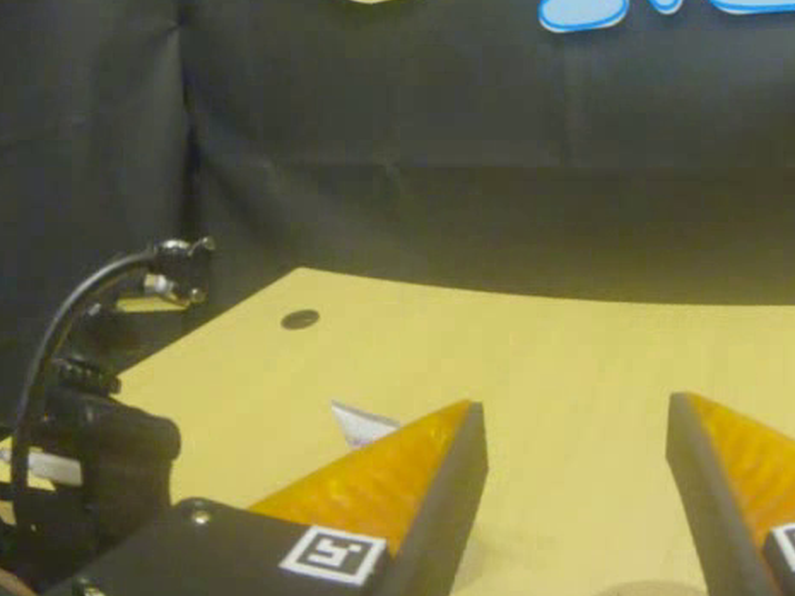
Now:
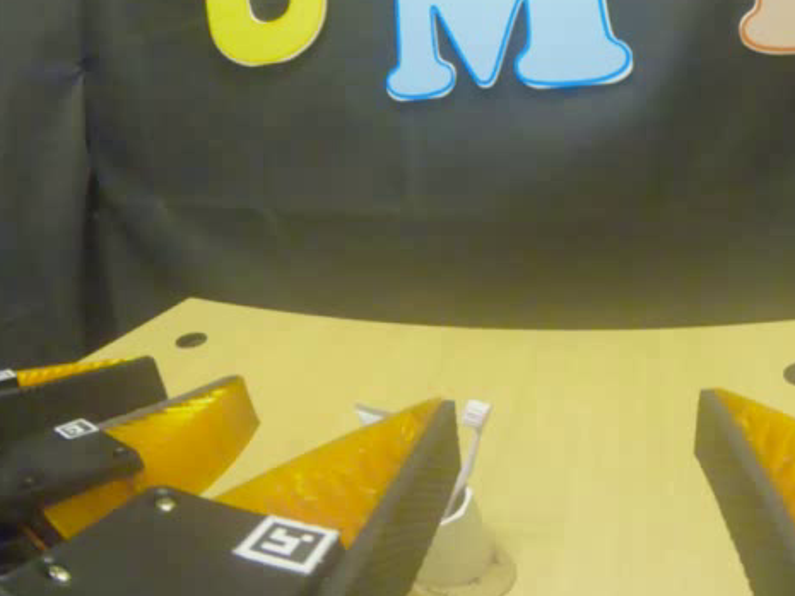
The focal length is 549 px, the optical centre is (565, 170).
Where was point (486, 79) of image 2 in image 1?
[668, 3]
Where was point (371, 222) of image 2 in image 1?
[523, 178]
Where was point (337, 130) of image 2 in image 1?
[478, 70]
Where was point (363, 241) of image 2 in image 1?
[511, 200]
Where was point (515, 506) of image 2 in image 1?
hidden
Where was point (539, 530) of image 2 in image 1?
hidden
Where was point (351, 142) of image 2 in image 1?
[495, 83]
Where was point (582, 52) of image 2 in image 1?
out of view
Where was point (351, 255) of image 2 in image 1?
[496, 216]
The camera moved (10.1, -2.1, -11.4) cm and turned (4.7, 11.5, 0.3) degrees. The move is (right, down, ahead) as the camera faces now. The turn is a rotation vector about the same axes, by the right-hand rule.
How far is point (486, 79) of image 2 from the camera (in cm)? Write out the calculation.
In image 1: (668, 3)
Lens distortion: too large to triangulate
Depth by eye ≈ 71.3 cm
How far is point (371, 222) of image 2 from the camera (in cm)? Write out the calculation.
In image 1: (523, 178)
Lens distortion: too large to triangulate
Depth by eye ≈ 80.8 cm
